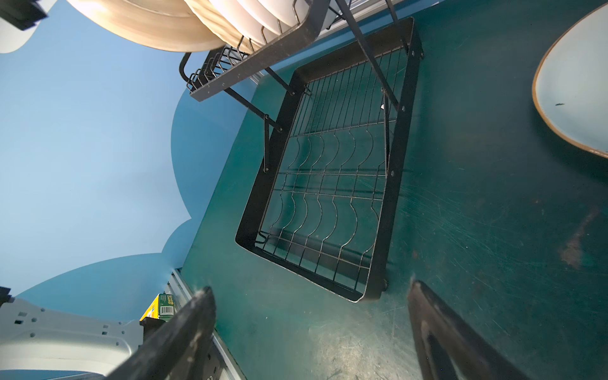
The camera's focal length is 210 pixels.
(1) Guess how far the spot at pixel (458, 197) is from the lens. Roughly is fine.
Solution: 27 cm
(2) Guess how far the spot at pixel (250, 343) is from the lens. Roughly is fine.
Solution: 40 cm
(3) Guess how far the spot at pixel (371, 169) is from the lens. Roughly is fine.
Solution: 36 cm
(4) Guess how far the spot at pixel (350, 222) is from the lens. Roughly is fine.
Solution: 35 cm
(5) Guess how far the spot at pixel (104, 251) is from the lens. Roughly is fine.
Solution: 60 cm
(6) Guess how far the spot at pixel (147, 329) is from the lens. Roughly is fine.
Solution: 40 cm
